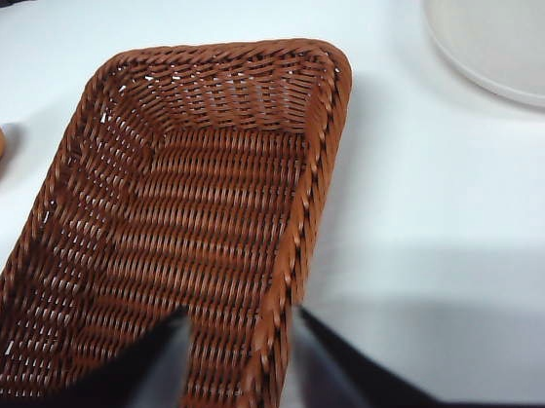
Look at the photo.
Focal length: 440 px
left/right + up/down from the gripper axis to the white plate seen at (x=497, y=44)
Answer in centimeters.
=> right: 17.6 cm; up: 8.4 cm
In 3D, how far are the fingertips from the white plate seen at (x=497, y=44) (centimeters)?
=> roughly 28.7 cm
